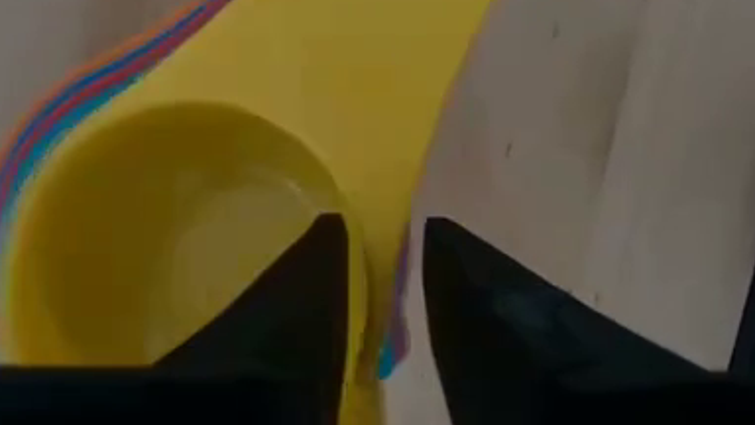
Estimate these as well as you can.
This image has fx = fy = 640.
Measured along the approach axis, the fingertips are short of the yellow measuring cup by 7 millimetres.
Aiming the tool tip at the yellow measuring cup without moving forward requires 22 millimetres to the left and 20 millimetres up.
